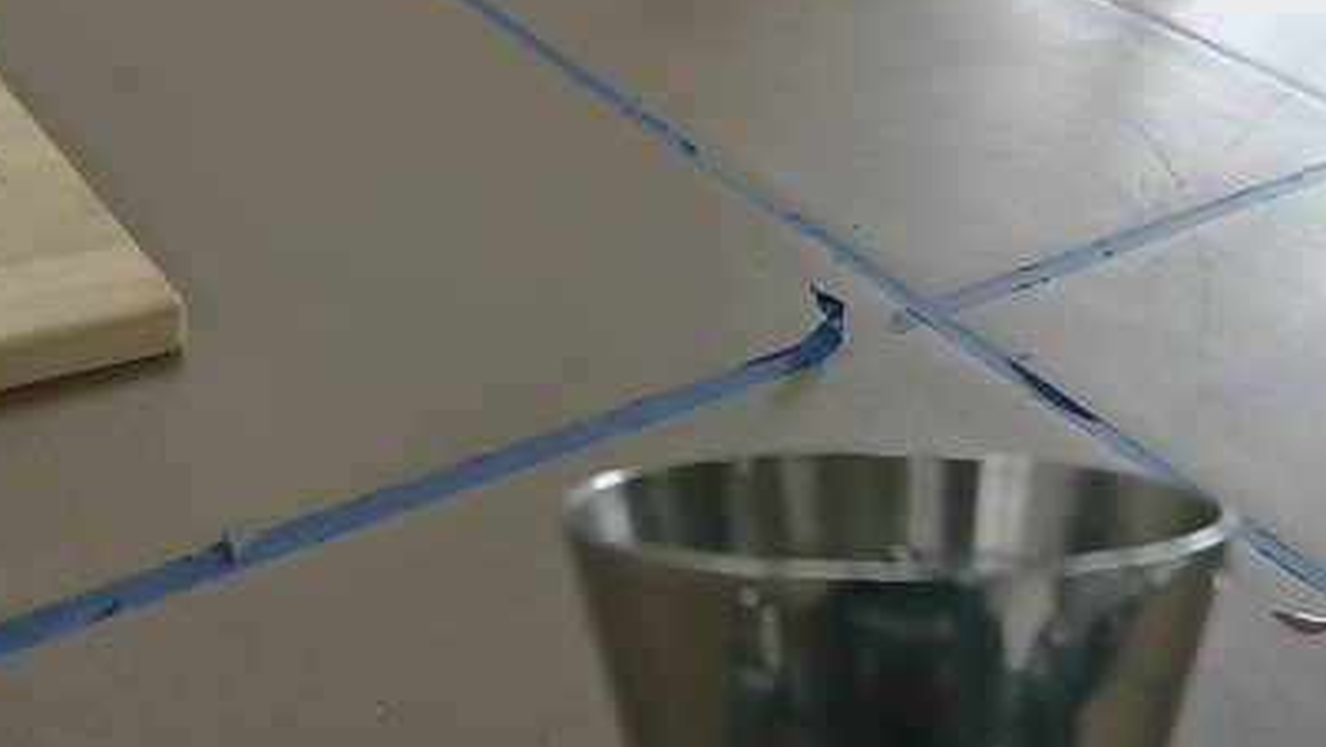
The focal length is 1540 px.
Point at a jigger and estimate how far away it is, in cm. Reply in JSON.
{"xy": [897, 672], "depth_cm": 17.7}
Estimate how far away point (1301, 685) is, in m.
0.417
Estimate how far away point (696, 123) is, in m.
0.658
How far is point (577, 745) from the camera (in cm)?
34.9
